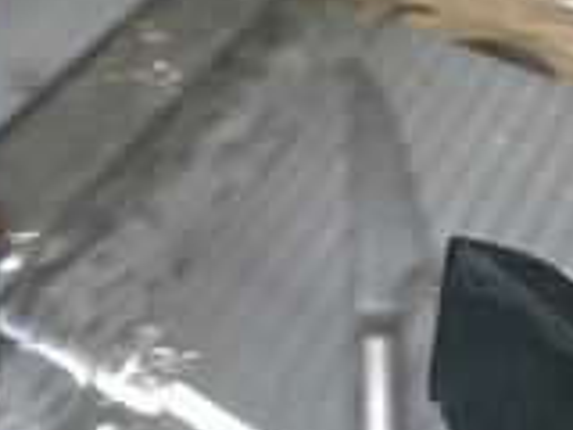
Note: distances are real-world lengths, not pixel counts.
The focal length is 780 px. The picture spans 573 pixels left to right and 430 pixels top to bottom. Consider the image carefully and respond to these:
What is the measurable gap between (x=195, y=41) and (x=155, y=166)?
69mm

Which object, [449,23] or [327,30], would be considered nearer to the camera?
[327,30]

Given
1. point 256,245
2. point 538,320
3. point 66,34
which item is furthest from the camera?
point 66,34

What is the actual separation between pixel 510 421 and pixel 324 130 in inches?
8.70

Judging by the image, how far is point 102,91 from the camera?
0.227 metres

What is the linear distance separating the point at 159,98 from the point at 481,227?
11.7cm

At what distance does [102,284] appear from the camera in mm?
213

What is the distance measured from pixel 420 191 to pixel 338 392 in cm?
8.4

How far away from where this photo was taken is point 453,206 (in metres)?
0.284

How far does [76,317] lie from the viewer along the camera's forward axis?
0.684 ft

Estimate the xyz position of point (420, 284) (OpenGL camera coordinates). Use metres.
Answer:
(0.042, -0.023, -0.263)

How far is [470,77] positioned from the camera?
0.324 metres

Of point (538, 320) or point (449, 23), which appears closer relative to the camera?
point (538, 320)

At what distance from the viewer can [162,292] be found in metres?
0.254

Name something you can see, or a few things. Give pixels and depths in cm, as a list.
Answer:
- metal knife (377, 338): 25.0 cm

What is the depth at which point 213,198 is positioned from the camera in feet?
0.850

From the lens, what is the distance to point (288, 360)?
0.243 m

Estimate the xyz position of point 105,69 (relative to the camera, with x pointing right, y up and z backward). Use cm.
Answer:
(-5.3, 4.2, -22.3)
